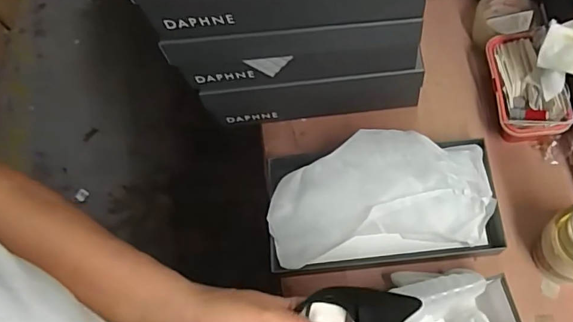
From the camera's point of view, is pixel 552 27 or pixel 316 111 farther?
pixel 316 111

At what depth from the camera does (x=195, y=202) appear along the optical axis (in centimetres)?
151.1

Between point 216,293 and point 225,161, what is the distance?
44.70 inches

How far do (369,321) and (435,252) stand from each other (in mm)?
228

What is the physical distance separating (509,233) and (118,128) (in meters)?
1.290

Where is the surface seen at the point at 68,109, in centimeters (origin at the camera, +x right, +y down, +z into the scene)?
(-64.2, -15.0, 165.2)

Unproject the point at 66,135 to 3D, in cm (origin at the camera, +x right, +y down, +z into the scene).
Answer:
(-63.7, -6.8, 161.2)

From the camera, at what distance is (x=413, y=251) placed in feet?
2.019

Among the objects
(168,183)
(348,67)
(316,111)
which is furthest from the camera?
(168,183)

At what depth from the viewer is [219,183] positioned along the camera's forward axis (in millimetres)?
1519

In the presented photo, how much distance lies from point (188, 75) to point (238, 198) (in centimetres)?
88.4

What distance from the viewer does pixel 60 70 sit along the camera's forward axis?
173.2 cm

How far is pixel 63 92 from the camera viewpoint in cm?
168.2

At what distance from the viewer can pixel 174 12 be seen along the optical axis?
540mm

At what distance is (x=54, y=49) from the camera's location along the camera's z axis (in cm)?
174.8

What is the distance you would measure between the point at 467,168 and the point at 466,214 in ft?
0.209

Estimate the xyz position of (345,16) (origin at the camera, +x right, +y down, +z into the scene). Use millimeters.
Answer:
(70, -159, 542)

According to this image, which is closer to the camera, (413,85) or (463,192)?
(463,192)

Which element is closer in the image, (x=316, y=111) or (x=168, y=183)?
(x=316, y=111)

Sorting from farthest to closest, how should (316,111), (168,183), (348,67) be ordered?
1. (168,183)
2. (316,111)
3. (348,67)

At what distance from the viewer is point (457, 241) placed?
592mm

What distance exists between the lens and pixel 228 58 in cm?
60.8

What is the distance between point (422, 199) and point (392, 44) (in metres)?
0.198
